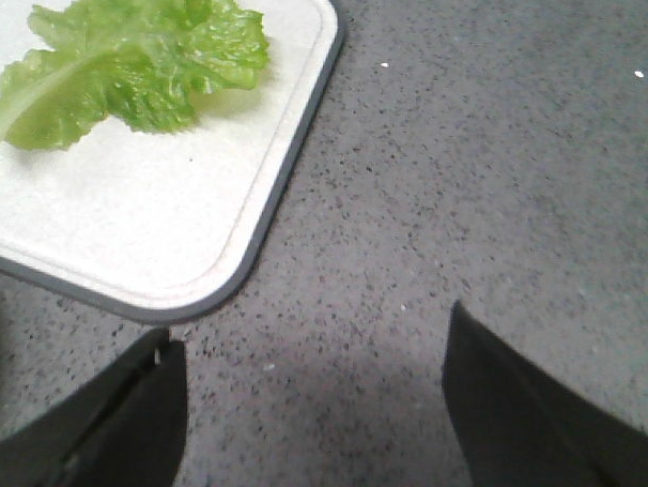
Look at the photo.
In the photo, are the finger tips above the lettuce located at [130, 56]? No
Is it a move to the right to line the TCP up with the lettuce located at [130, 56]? No
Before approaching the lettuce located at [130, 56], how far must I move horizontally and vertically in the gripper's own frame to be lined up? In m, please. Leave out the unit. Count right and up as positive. -0.095, 0.052
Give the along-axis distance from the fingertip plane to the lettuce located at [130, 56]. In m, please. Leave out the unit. 0.193
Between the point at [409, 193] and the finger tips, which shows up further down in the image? The finger tips
